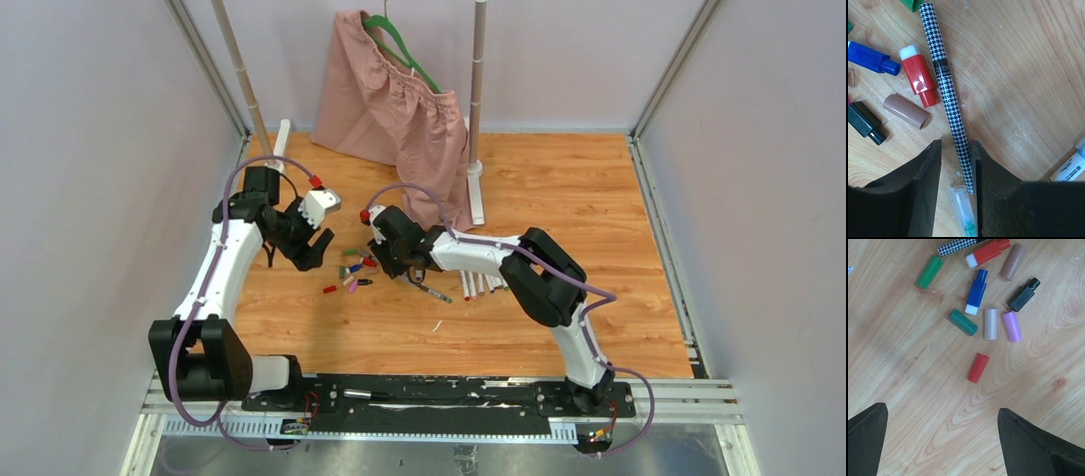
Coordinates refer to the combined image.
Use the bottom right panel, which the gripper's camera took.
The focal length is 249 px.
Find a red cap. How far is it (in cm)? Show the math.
Pixel: (978, 367)
Endpoints: (971, 382), (984, 354)
Span in the image = √((984 − 971)² + (382 − 354)²) = 31 px
Actual span ≈ 3.2 cm
Depth = focal length × actual span ÷ span in the image = 249 × 3.2 ÷ 31 = 25.7 cm
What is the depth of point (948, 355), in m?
0.265
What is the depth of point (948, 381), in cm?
27.4
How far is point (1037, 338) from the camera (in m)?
0.257
